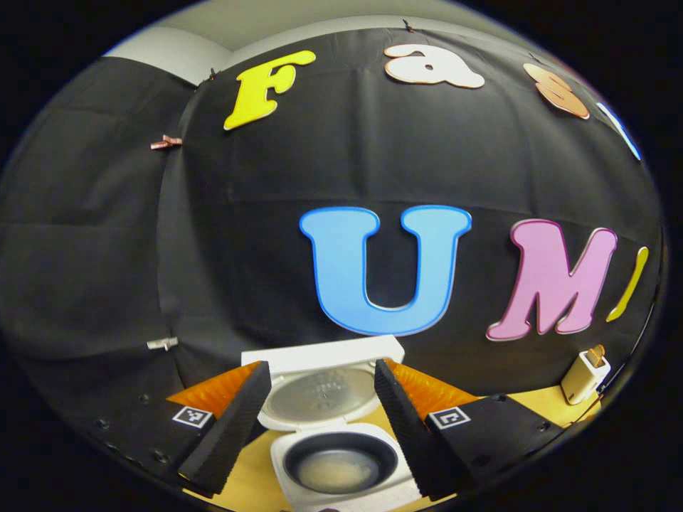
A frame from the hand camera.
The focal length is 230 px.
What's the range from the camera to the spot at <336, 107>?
39.5 centimeters from the camera.

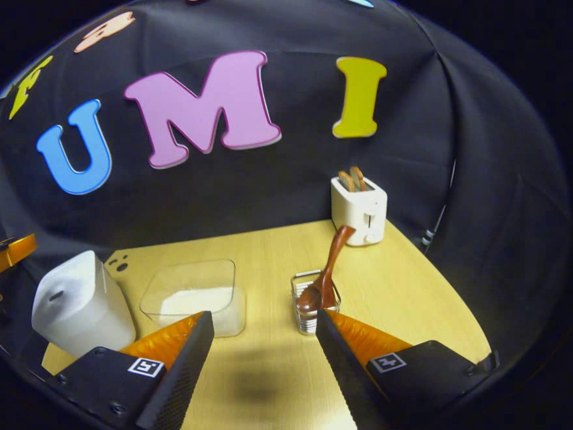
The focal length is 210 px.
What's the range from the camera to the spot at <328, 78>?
43.3 centimeters from the camera.

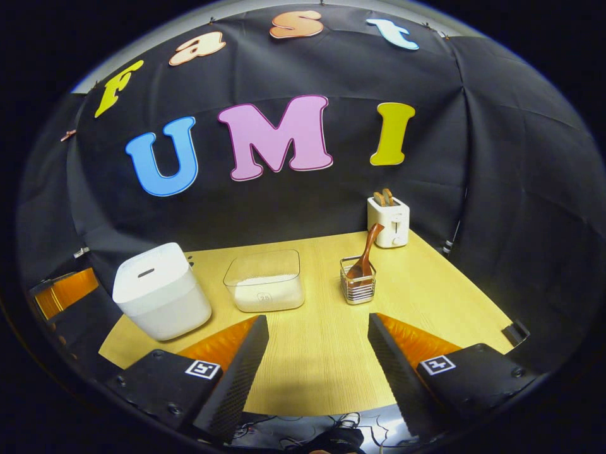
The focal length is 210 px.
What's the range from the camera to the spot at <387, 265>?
60.4 centimeters from the camera.

